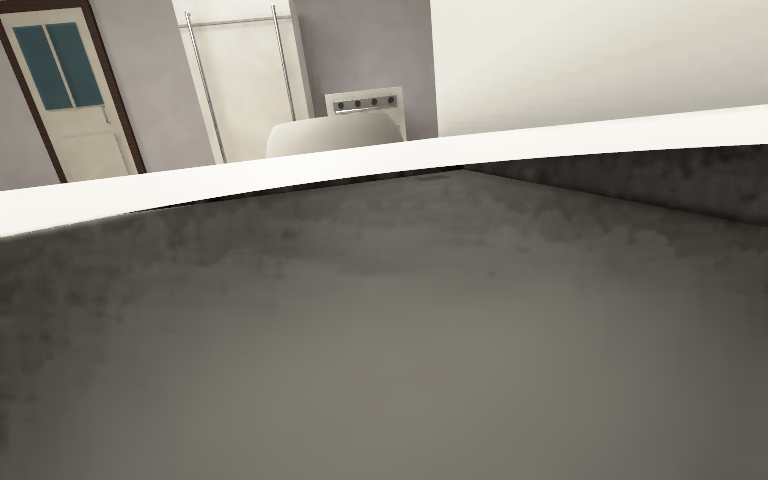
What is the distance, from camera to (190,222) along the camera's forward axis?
0.706ft

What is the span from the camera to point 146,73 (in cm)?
317.7

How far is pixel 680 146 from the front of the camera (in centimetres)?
1.5

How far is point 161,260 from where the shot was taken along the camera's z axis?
0.13 metres

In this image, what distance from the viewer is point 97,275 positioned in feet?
0.41

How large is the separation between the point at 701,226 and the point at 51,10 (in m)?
4.78

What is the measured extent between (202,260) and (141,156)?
4233 mm

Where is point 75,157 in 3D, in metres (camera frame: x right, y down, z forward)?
(-3.213, -0.859, 3.260)

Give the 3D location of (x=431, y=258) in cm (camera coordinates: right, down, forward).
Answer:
(1.5, 0.6, 10.0)

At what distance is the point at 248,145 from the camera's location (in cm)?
283.2

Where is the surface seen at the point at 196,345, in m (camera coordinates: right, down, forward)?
(-0.040, 0.023, 0.067)

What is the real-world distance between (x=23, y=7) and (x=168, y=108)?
4.495ft

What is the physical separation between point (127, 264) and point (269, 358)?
0.12 m

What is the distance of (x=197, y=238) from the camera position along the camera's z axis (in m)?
0.17

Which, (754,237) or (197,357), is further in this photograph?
(754,237)

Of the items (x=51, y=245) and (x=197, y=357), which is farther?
(x=51, y=245)

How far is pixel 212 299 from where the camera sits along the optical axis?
0.293ft

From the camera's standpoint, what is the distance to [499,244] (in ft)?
0.34

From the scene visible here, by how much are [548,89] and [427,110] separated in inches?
147.68

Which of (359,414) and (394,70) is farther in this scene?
(394,70)

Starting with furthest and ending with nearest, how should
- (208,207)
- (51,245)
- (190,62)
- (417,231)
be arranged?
(190,62) → (208,207) → (51,245) → (417,231)

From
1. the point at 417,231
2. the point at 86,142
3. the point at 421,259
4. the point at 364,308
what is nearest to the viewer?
the point at 364,308

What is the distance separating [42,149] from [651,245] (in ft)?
16.12
